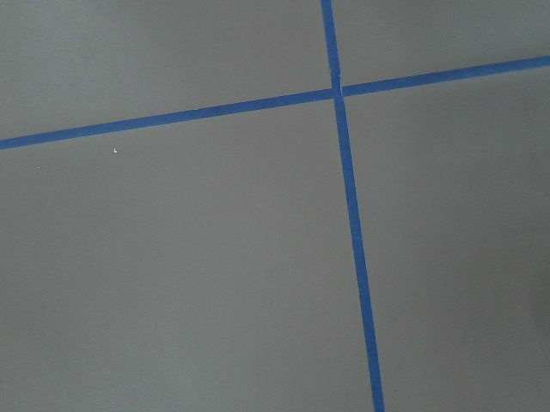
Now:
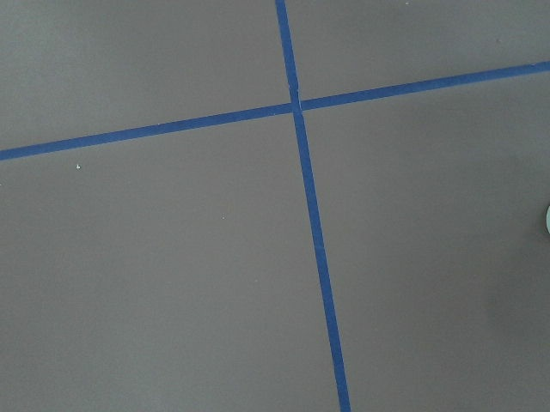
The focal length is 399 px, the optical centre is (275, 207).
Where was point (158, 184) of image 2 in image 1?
[194, 169]
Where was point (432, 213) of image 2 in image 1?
[478, 206]
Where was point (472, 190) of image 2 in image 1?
[522, 183]
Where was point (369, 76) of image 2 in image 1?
[415, 62]
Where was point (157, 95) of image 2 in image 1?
[195, 80]
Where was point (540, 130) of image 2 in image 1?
out of view
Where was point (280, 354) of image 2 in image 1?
[314, 347]
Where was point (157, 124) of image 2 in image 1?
[195, 109]
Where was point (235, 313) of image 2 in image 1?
[269, 303]
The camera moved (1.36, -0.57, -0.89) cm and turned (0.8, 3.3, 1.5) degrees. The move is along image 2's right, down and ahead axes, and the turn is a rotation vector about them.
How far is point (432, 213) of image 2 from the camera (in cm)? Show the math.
Match in image 1: (478, 206)
Lens distortion: small
Without the rotation = (478, 206) rotated by (-0.8, -3.3, -1.5) degrees = (450, 207)
Shift in x = 450 - 432 = 18 px
Pixels from centre = 450 - 275 = 175 px
Depth = (focal length * move right - pixels from centre * move ahead) / shift = (399 * 1.36 - 175 * (-0.89)) / 18 = (542.64 - (-155.75)) / 18 = 698.39 / 18 = 38.8 cm
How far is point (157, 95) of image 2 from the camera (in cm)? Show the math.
Match in image 1: (195, 80)
Lens distortion: small
Without the rotation = (195, 80) rotated by (-0.8, -3.3, -1.5) degrees = (168, 87)
Shift in x = 168 - 157 = 11 px
Pixels from centre = 168 - 275 = -107 px
Depth = (focal length * move right - pixels from centre * move ahead) / shift = (399 * 1.36 - (-107) * (-0.89)) / 11 = (542.64 - 95.23) / 11 = 447.41 / 11 = 40.7 cm
